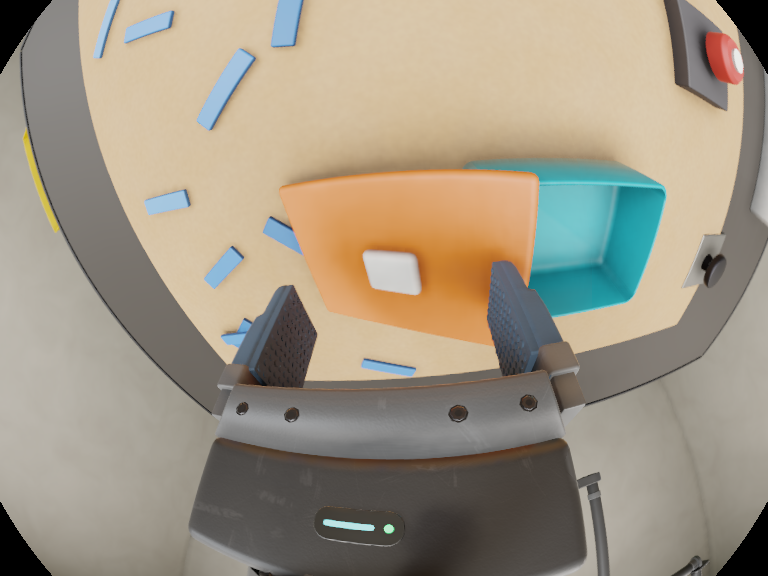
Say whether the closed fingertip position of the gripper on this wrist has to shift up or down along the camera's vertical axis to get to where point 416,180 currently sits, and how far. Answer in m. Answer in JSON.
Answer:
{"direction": "up", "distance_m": 0.057}

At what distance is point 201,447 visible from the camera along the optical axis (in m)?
2.04

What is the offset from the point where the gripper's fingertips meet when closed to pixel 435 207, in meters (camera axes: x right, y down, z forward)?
(0.019, -0.046, -0.011)

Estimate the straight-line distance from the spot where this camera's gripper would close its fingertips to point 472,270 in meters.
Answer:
0.04

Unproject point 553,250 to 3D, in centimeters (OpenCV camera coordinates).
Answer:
(13.9, -3.1, 18.5)

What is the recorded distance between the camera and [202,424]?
2.17 metres

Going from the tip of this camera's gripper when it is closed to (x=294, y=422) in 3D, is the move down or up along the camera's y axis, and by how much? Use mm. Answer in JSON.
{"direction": "down", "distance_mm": 28}

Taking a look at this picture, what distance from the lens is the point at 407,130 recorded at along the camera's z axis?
14.3 centimetres

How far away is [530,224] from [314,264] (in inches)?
5.78

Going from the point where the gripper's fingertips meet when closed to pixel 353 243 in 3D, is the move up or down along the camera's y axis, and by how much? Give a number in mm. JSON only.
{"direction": "up", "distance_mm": 35}

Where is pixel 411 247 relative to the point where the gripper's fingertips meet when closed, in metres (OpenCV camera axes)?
(0.010, -0.030, 0.012)

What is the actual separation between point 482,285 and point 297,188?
124 mm

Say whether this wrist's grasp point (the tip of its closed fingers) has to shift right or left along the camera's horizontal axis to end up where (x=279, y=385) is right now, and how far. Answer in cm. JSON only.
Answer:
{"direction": "left", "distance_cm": 5.0}

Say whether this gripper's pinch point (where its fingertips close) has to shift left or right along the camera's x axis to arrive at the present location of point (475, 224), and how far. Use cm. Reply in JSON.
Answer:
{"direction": "right", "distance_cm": 3.8}

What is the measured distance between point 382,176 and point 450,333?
11.0cm

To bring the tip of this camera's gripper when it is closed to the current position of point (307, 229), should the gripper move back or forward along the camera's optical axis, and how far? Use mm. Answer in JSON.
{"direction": "forward", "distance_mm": 39}

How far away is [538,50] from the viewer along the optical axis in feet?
0.32

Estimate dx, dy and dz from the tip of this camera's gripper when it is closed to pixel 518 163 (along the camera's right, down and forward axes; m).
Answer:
(0.075, -0.082, 0.001)

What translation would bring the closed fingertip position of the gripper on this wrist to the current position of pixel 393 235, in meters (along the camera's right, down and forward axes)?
(0.000, -0.036, 0.012)

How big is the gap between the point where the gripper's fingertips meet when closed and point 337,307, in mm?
95
